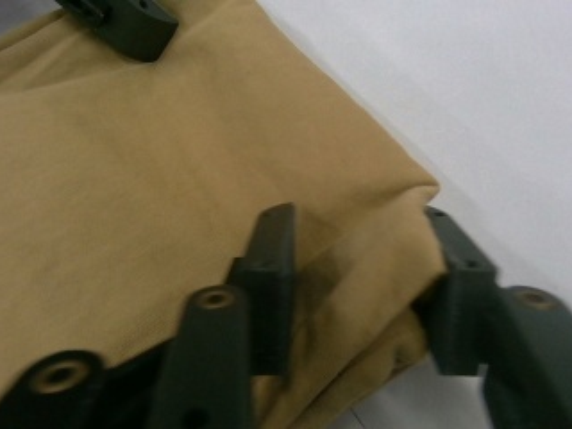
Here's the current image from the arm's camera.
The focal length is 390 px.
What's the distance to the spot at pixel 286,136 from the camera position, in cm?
10.7cm

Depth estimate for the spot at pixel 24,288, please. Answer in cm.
10.1cm

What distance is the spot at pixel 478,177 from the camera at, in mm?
119mm

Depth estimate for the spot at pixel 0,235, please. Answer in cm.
11.2cm

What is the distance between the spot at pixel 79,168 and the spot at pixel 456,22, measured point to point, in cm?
14.2cm

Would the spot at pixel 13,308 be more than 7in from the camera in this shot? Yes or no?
no

